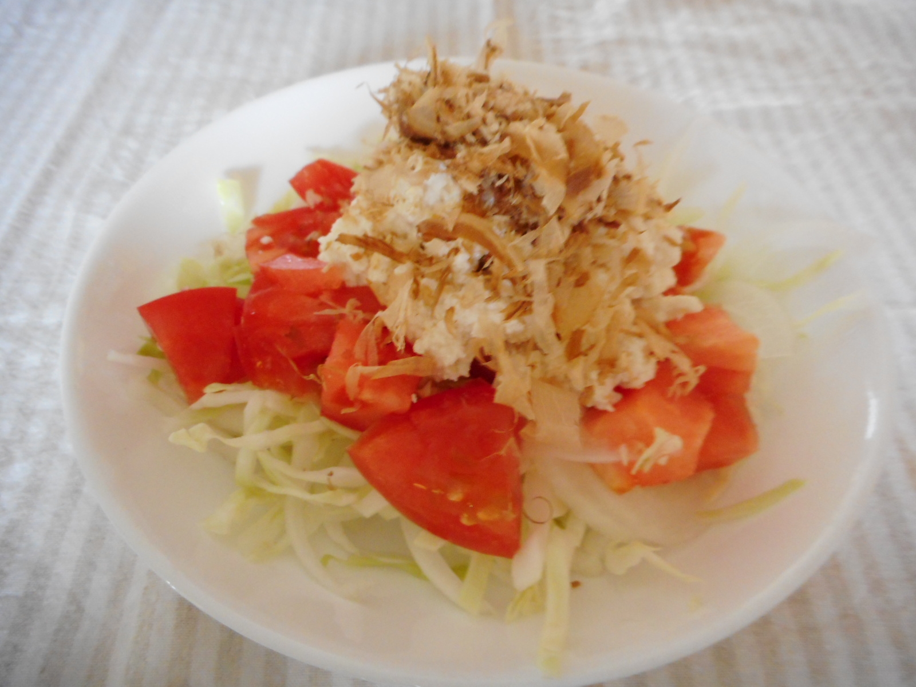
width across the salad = 0.155 meters
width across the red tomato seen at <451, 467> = 0.036 meters
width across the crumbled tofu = 0.103 meters
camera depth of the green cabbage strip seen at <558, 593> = 0.160 meters
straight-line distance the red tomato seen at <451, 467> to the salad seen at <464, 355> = 0.029 meters
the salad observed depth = 0.181 meters
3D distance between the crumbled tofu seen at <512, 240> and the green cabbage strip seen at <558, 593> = 0.083 meters
